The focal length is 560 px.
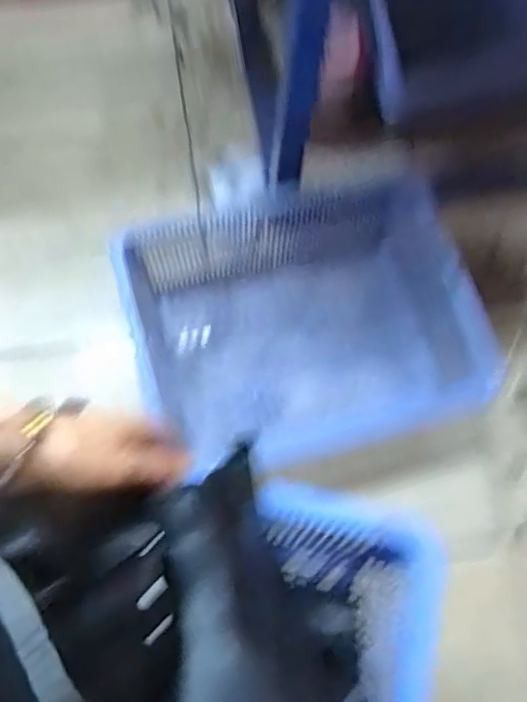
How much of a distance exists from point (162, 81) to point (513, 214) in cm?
71.5

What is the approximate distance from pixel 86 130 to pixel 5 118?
150mm

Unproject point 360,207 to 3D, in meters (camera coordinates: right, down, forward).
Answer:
(0.166, -0.245, 0.957)

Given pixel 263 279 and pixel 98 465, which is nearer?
pixel 98 465

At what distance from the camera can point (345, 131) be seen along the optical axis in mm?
949

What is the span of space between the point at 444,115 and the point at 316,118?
21.5cm

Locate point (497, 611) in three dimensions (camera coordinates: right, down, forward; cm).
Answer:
(32.4, 36.1, 77.9)

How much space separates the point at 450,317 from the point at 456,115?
33.3cm

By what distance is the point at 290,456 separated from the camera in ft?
2.825

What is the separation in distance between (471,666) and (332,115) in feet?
2.744

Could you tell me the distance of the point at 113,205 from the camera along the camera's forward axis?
1.059 metres

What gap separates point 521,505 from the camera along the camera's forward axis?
0.874 meters

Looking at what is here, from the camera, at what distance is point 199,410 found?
879 millimetres

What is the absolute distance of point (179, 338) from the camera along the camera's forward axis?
0.911m

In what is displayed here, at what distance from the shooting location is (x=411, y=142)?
951 mm

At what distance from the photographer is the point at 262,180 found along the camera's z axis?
0.908 m

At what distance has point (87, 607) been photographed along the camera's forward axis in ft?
1.058

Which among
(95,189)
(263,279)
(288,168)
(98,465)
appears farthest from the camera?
(95,189)

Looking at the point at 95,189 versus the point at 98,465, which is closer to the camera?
the point at 98,465

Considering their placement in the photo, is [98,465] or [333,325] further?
[333,325]

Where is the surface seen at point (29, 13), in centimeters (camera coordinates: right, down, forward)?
(-44.6, -64.4, 107.1)

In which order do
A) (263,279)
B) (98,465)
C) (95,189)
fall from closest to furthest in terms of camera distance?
(98,465) → (263,279) → (95,189)

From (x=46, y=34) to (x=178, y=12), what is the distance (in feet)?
0.866
